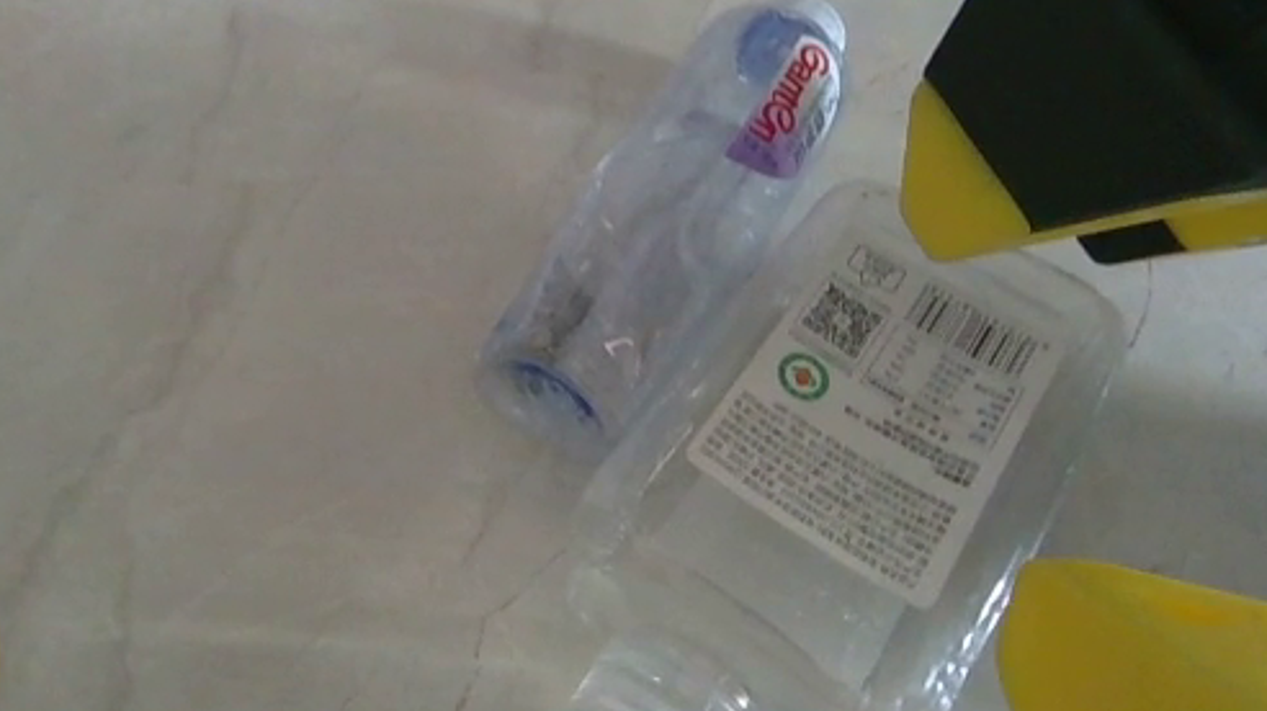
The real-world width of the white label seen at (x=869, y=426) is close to 5.9 centimeters.
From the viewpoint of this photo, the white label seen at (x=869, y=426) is 23.6 centimeters away.
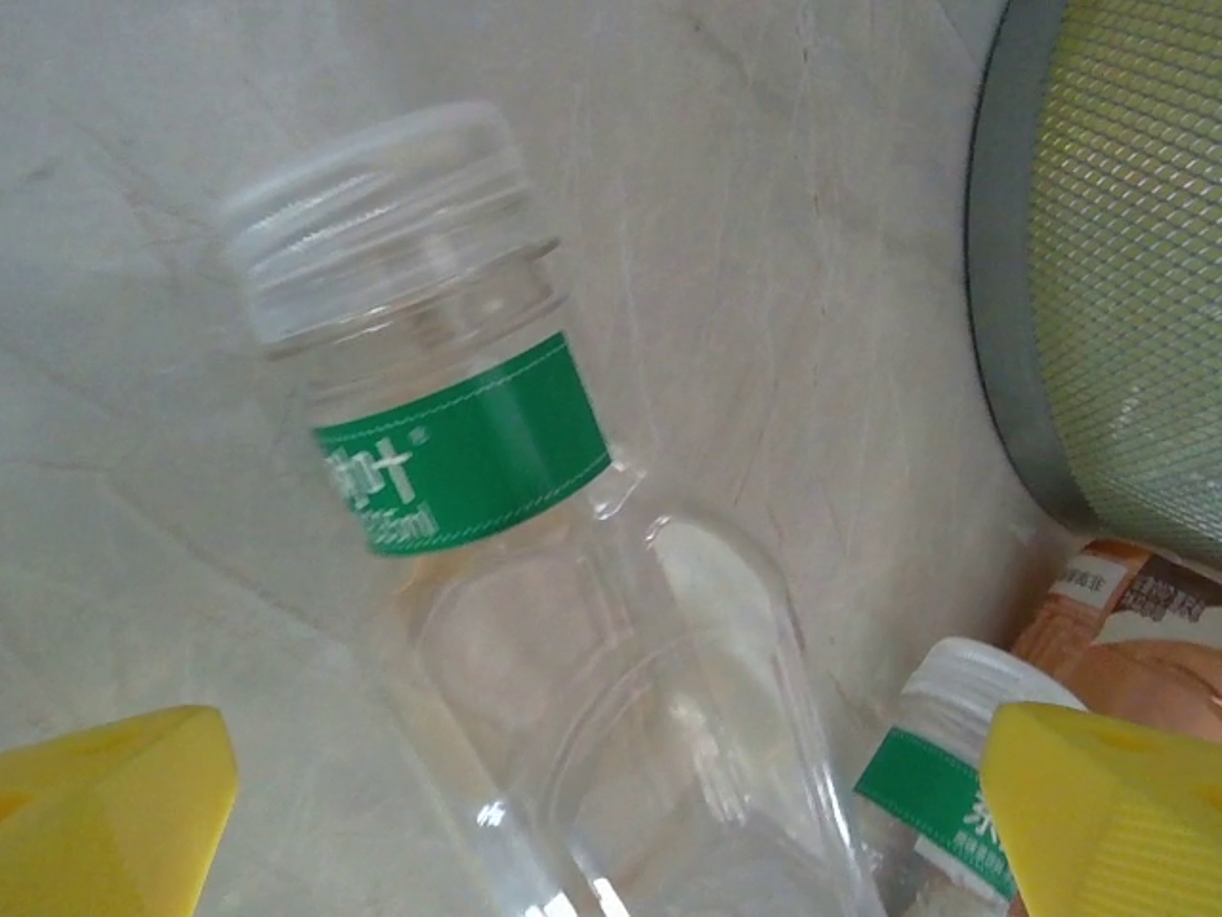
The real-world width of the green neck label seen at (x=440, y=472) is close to 1.8 centimeters.
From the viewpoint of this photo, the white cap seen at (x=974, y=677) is 17.7 centimeters away.
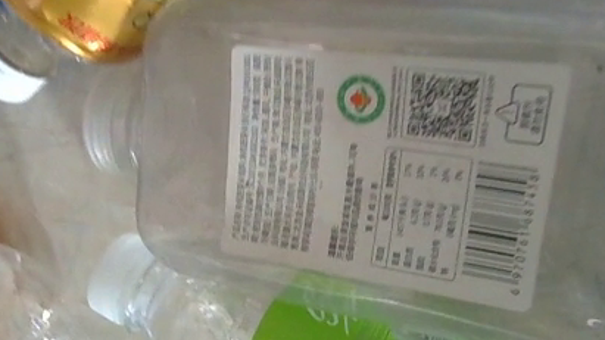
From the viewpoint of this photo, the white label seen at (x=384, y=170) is 15.0 centimeters away.
